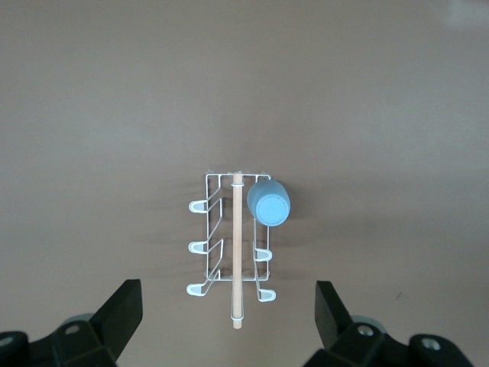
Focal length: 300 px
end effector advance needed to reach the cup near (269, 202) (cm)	30.4
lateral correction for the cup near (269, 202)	right
